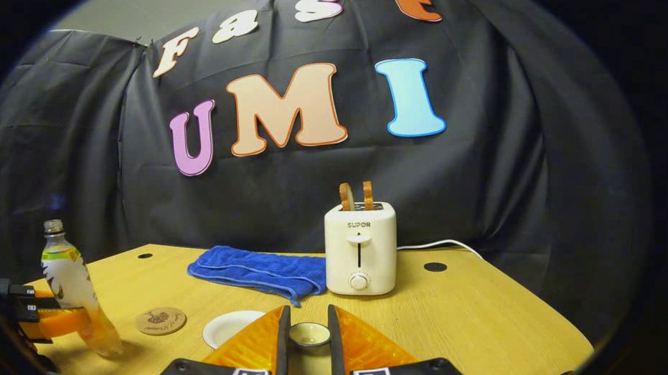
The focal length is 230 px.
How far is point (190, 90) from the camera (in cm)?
76.3
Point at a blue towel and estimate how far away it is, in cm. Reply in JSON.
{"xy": [290, 277], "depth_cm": 43.3}
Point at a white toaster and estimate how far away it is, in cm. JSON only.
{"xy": [359, 230], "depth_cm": 36.4}
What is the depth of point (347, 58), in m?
0.60
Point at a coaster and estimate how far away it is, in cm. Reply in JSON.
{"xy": [158, 322], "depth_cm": 26.7}
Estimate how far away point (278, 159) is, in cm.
71.2
